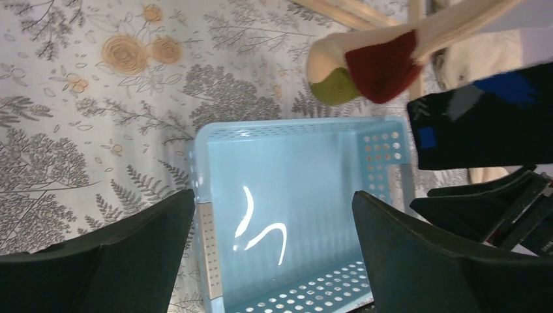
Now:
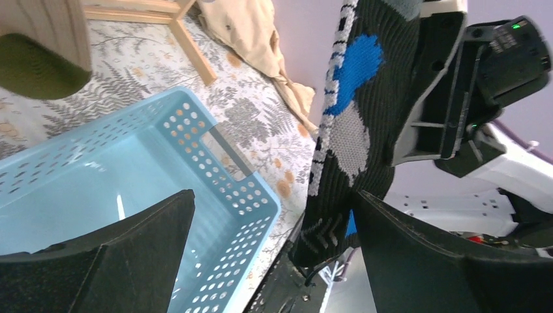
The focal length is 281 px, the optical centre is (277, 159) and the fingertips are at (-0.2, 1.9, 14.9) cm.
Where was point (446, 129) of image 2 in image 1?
out of view
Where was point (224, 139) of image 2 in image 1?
[409, 178]
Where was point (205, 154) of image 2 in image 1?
[381, 180]
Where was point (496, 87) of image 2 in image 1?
out of view
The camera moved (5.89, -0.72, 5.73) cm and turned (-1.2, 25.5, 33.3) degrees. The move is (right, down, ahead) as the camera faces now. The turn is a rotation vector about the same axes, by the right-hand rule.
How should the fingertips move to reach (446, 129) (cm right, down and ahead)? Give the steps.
In image 1: out of view, so can't triangulate
Depth: about 20.2 cm
Right of the camera = (x - centre x) * depth / focal length = (446 - 277) * 20.2 / 281 = 12.1 cm
Down from the camera = (y - centre y) * depth / focal length = (129 - 159) * 20.2 / 281 = -2.2 cm
Offset = (right, down, depth) - fingertips = (12.1, -2.2, 20.2) - (-0.2, 1.9, 14.9) = (12.3, -4.1, 5.3) cm
Between the fingers? no
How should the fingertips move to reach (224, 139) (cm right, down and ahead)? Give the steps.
In image 1: (409, 178)
Lens distortion: small
Without the rotation = (409, 178) rotated by (1.2, -25.5, -33.3) degrees = (270, 136)
Shift in x = 270 - 224 = 46 px
Pixels from centre = 270 - 277 = -7 px
Depth = (focal length * move right - pixels from centre * move ahead) / shift = (281 * 5.89 - (-7) * 5.73) / 46 = (1655.09 - (-40.11)) / 46 = 1695.2 / 46 = 36.9 cm
Right of the camera = (x - centre x) * depth / focal length = (224 - 277) * 36.9 / 281 = -7.0 cm
Down from the camera = (y - centre y) * depth / focal length = (139 - 159) * 36.9 / 281 = -2.6 cm
Offset = (right, down, depth) - fingertips = (-7.0, -2.6, 36.9) - (-0.2, 1.9, 14.9) = (-6.8, -4.5, 22.0) cm
Between the fingers? no
